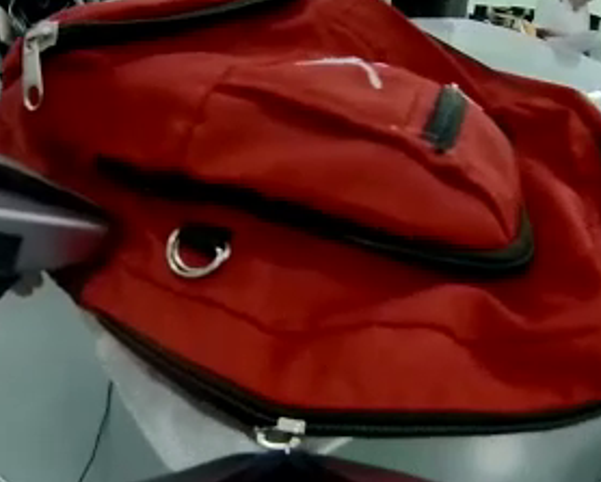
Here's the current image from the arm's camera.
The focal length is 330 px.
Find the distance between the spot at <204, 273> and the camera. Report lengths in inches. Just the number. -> 5.9
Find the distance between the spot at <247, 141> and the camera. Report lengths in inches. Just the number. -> 5.5
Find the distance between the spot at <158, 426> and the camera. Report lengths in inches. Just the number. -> 4.5
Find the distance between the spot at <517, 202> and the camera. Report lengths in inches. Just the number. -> 6.0
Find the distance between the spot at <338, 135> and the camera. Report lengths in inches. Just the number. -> 5.4
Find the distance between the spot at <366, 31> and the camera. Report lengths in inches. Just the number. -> 9.1
